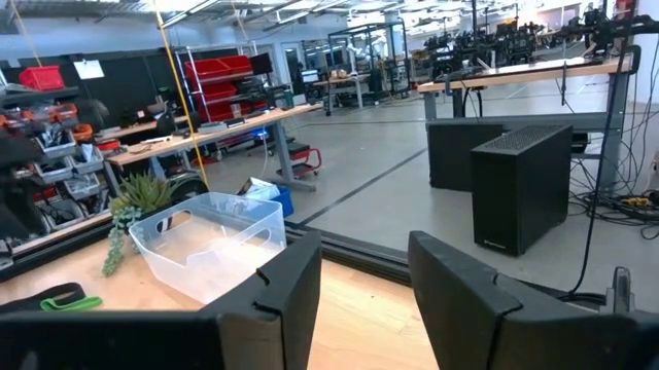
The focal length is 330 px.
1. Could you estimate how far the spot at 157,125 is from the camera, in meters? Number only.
3.42
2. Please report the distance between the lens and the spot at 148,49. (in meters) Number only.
4.07
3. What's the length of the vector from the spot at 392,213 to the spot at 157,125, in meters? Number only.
2.60
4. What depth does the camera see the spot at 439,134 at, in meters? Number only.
2.47
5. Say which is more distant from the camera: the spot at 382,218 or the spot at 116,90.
spot at 116,90
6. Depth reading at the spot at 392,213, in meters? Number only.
2.38
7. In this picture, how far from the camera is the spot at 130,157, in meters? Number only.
2.09
